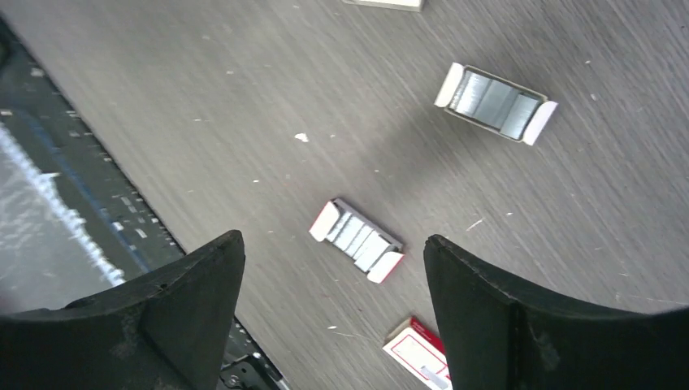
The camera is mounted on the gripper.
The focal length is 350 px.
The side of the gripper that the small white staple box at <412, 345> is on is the right.
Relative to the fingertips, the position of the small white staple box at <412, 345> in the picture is lower.
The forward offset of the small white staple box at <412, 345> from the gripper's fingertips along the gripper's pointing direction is 0.014 meters.
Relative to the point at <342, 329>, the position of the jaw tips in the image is higher.
